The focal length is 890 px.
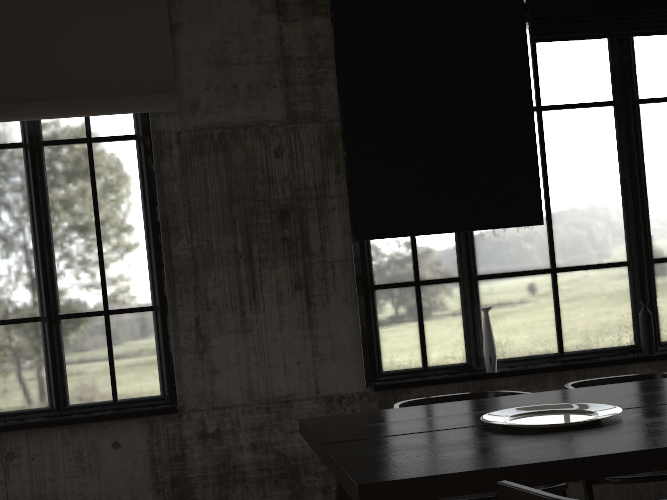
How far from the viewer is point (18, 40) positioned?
205 inches

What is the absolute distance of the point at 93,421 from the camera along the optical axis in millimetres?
5080

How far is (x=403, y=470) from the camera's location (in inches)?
104

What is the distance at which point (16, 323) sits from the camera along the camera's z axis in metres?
5.20

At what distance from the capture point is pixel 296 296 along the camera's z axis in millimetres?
5355

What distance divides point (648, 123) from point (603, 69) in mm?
457

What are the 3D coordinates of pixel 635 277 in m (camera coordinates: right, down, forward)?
(1.95, 0.18, 5.76)

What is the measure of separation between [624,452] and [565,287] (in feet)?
10.4

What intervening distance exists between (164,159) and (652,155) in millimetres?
3122

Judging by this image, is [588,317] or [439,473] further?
[588,317]

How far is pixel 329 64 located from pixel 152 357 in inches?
81.7

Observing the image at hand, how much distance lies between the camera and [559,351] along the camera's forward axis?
567cm

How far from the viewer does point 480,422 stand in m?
3.47

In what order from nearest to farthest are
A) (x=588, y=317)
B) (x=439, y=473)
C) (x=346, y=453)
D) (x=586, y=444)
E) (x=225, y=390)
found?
(x=439, y=473) → (x=586, y=444) → (x=346, y=453) → (x=225, y=390) → (x=588, y=317)

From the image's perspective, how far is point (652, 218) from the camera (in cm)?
583

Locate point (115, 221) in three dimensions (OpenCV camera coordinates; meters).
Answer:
(-1.31, -0.17, 5.33)

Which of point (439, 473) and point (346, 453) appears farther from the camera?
point (346, 453)

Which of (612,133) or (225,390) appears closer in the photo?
(225,390)

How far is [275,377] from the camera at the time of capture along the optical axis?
5.30 meters

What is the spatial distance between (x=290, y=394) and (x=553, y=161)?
224cm

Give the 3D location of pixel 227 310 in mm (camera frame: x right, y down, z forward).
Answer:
(-636, 363, 5290)

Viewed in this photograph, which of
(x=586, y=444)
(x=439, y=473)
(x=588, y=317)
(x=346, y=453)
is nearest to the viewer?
(x=439, y=473)

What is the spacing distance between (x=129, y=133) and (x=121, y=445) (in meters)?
1.87
